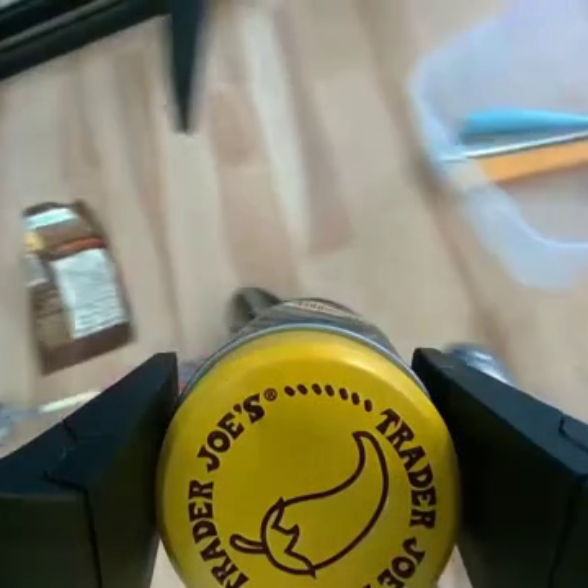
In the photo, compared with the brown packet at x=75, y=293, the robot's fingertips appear lower.
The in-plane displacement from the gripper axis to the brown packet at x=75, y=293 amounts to 14.3 cm left and 8.3 cm down.
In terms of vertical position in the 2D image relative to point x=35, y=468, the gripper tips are further up.
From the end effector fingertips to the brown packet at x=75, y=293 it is 31.6 cm.
